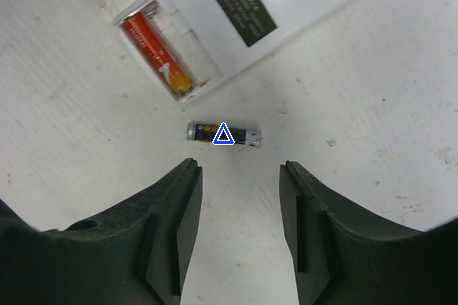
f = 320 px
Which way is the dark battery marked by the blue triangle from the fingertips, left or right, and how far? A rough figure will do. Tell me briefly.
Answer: Something like 0.01 meters left.
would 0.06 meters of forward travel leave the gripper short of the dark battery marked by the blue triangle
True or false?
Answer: false
